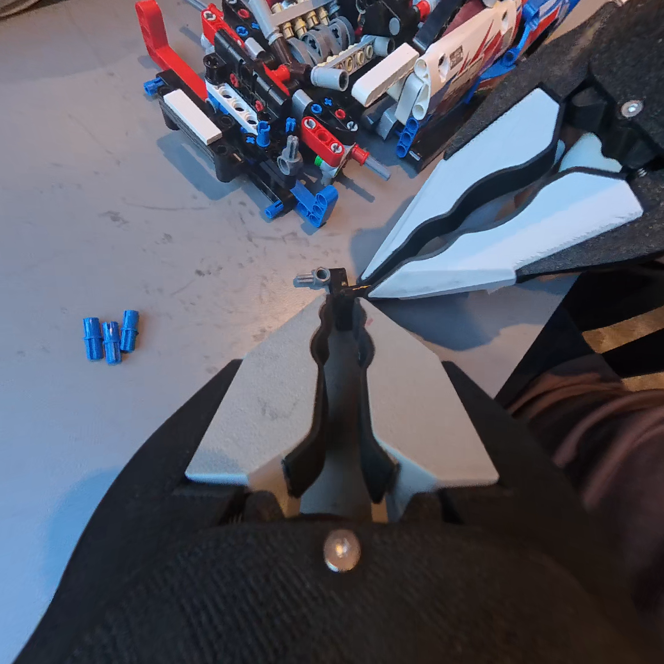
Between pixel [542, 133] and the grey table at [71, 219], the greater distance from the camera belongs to the grey table at [71, 219].
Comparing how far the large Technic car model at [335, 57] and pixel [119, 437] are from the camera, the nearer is pixel [119, 437].
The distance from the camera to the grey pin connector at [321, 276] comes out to 15 cm.
